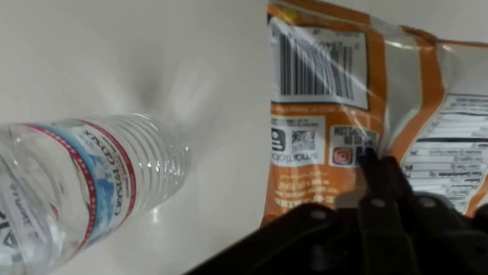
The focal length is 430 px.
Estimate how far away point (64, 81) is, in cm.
30.6
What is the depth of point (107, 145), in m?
0.194
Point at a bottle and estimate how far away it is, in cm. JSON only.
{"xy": [39, 185], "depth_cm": 14.7}
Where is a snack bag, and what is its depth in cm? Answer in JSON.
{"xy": [400, 92], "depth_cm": 15.4}
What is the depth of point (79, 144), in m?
0.175
